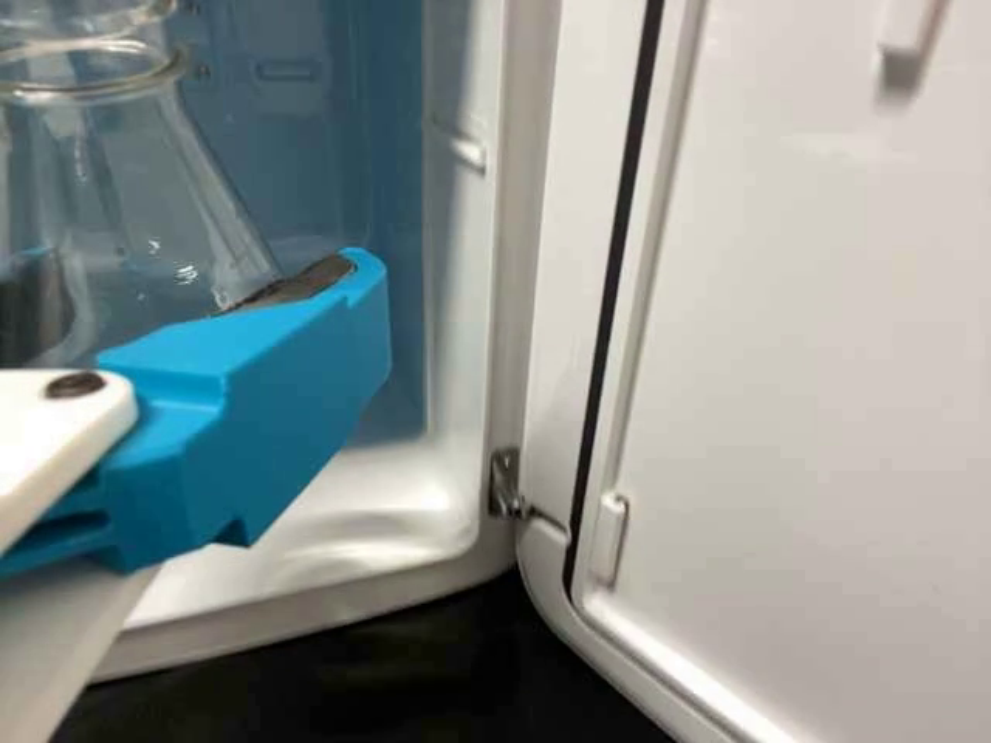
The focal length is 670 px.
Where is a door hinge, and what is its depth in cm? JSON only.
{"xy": [507, 503], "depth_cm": 26.1}
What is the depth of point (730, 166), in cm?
16.7
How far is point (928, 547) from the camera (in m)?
0.16
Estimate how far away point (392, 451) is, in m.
0.34
